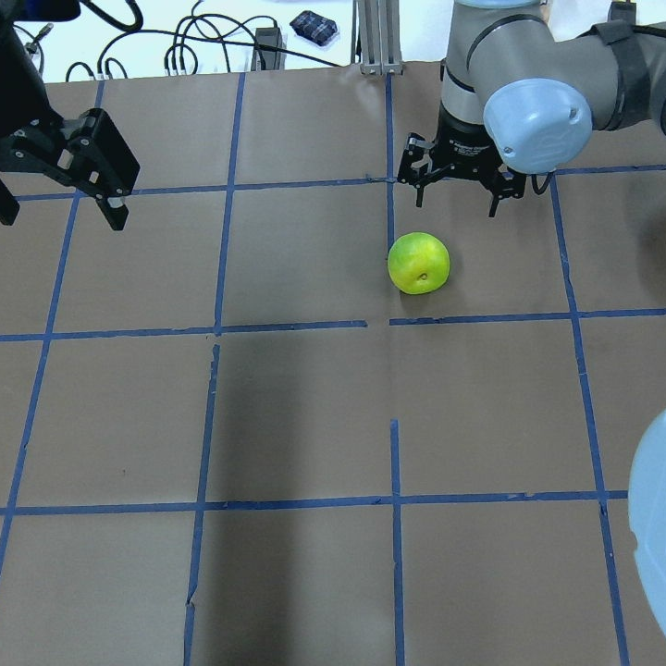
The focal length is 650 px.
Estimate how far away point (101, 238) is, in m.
0.969
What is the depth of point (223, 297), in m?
0.914
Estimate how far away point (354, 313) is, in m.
0.894
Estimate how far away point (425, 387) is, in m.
0.838
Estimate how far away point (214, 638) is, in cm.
73.2
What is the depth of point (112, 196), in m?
0.484
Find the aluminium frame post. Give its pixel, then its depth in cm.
(378, 20), 97.3 cm
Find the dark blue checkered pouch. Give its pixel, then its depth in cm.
(315, 30), 121.0 cm
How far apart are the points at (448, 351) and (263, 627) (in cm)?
40.4
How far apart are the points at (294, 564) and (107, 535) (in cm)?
23.2
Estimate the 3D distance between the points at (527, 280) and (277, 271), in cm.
35.4
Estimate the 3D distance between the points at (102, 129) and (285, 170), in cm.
57.5
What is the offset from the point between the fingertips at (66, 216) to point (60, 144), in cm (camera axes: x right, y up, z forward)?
3.7, 3.4, -8.5
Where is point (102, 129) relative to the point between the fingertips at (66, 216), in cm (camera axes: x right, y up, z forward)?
6.5, 4.3, -8.5
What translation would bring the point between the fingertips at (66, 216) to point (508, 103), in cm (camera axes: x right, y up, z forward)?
35.3, 8.6, -1.7
